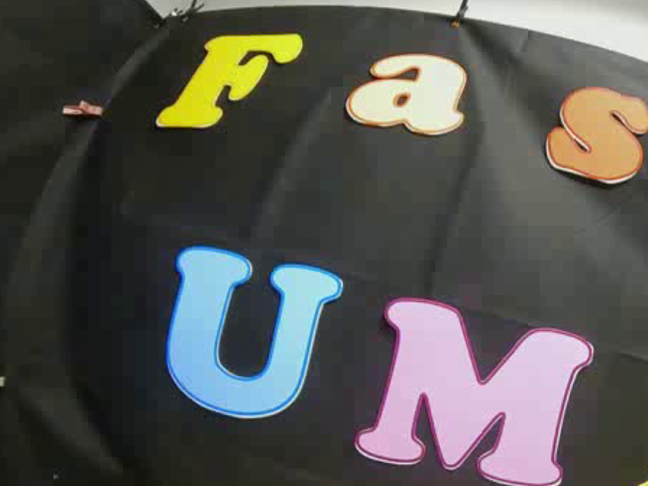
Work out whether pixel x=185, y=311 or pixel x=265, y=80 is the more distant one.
Pixel x=265, y=80
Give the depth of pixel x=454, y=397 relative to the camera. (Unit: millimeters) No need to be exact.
~697 mm
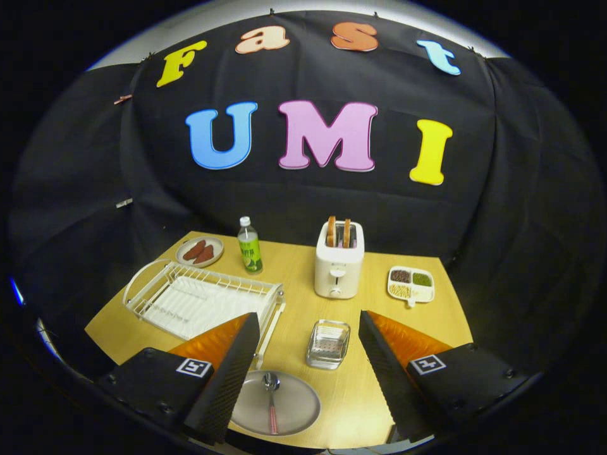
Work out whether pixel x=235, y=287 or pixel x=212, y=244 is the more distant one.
Pixel x=212, y=244
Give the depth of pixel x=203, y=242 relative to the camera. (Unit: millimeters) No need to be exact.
~776 mm
